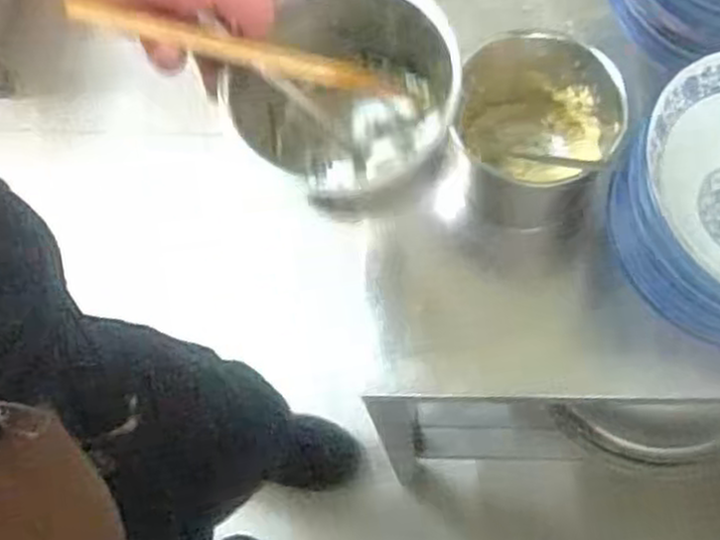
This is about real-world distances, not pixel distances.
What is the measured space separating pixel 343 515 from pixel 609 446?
0.613 meters

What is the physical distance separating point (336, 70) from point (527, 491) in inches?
38.29

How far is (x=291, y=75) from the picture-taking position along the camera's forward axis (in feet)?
1.551

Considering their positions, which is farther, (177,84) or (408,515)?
(177,84)

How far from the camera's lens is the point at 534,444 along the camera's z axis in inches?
37.78

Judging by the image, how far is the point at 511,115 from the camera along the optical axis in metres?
0.682

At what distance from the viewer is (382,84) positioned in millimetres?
500

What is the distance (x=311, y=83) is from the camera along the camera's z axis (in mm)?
491

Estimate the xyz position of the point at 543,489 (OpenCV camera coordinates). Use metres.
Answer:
(0.300, 0.359, 1.269)

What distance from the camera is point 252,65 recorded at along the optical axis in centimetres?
46.2

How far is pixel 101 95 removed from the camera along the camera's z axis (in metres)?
1.640

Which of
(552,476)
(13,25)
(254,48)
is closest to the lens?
(254,48)

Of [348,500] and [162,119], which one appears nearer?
[348,500]

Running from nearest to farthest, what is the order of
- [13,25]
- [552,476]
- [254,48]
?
[254,48], [552,476], [13,25]

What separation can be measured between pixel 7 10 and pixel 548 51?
131.1 centimetres

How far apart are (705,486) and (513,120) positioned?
0.747 metres

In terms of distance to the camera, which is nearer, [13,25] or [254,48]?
[254,48]

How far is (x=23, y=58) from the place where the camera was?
1615 millimetres

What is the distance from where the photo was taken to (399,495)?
135.0cm

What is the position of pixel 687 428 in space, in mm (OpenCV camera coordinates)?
(366, 177, 853)

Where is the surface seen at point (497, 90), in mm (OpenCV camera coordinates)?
(115, -150, 662)

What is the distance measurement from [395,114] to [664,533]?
928mm

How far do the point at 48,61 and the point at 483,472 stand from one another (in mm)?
1138
